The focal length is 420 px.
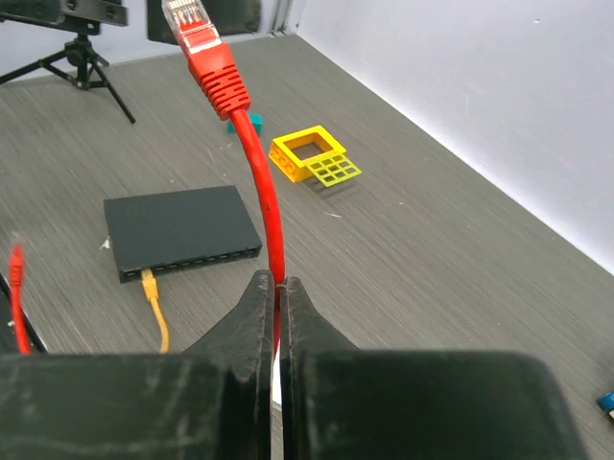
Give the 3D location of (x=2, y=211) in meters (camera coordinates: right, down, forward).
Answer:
(-0.332, -0.020, 0.433)

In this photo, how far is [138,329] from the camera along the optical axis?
0.40 m

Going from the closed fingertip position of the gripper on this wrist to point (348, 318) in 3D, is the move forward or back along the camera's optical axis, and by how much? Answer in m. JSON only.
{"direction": "forward", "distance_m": 0.324}

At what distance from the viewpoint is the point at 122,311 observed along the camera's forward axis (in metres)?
0.40

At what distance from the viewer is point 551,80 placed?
0.65m

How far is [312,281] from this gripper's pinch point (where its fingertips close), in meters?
0.35

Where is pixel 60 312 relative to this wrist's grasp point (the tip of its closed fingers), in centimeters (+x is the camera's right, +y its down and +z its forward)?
(-22.5, 5.9, 23.4)

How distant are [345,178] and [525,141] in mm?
343

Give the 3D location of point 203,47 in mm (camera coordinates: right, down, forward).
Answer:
(-33, -58, 130)

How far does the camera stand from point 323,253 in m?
0.53

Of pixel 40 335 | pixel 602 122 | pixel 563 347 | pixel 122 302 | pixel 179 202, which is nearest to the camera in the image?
pixel 40 335

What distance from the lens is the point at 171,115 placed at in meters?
0.62

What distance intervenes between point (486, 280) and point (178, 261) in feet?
1.35

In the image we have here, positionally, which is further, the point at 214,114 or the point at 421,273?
the point at 214,114

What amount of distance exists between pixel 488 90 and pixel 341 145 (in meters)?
0.29

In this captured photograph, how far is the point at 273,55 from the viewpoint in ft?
2.72

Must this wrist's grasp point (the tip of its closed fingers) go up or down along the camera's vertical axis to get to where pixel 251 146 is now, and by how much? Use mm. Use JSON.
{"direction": "up", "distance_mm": 47}

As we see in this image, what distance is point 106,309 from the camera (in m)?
0.40

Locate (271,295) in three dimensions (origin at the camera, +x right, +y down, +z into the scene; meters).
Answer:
(-0.011, 0.019, 0.120)

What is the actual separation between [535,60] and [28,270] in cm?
74.6

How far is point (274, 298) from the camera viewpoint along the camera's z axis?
0.12 m

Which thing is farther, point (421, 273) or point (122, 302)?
point (421, 273)

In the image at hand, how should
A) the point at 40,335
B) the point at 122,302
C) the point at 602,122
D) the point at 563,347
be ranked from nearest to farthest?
the point at 40,335, the point at 122,302, the point at 563,347, the point at 602,122

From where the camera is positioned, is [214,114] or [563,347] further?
[214,114]

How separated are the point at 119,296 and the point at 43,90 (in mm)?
363

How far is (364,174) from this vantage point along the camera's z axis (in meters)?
0.66

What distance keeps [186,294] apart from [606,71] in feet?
2.12
